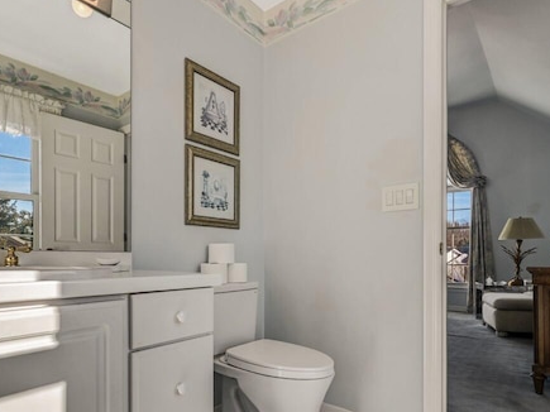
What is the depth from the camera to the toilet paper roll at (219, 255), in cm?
196.6
